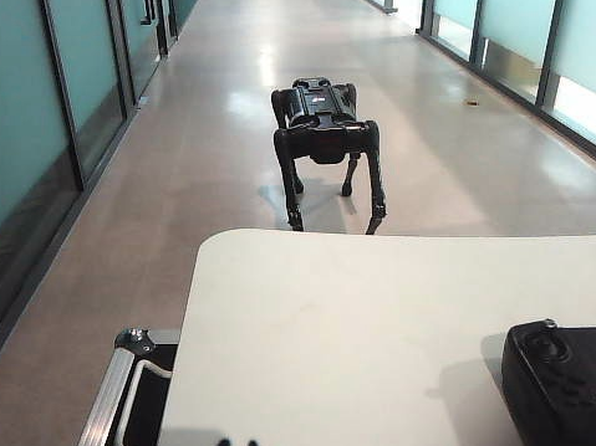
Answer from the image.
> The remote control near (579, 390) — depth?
0.36 meters.
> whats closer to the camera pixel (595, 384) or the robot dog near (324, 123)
Pixel (595, 384).
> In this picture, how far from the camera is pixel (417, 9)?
5.77 meters.
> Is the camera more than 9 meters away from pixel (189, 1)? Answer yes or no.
No.
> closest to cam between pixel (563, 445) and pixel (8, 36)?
Pixel (563, 445).
